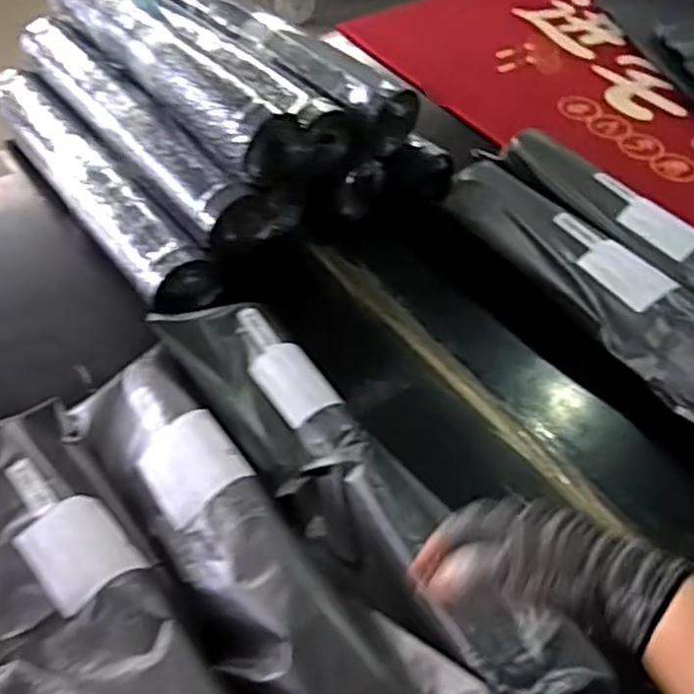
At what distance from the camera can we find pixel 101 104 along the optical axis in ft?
3.215

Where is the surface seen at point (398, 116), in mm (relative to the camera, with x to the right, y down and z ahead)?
(66, -314, 967)

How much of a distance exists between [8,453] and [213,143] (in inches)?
18.42

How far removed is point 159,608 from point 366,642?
178 mm

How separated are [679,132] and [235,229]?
76.7 cm

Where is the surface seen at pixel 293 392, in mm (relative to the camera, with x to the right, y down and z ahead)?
(-59, 49, 751)

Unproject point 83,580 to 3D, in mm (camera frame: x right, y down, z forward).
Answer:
(-236, 208, 603)

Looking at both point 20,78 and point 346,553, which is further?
point 20,78

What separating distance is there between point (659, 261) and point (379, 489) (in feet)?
1.601

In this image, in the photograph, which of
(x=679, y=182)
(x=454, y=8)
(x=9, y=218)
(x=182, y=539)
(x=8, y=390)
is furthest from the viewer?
(x=454, y=8)

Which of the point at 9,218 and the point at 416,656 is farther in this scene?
the point at 9,218

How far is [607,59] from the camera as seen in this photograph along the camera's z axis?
4.348ft

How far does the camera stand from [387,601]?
0.641m

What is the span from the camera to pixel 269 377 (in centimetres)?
76.7

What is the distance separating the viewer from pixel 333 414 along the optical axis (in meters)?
0.739

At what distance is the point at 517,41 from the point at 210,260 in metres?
0.817

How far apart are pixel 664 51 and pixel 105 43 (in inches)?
36.95

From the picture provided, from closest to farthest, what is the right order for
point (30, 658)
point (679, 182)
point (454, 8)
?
point (30, 658) < point (679, 182) < point (454, 8)

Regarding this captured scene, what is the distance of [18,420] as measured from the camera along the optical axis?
71.2 cm

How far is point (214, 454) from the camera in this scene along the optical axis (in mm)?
683

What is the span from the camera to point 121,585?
0.596 metres

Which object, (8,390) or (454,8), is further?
(454,8)

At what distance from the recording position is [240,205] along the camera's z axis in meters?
0.891
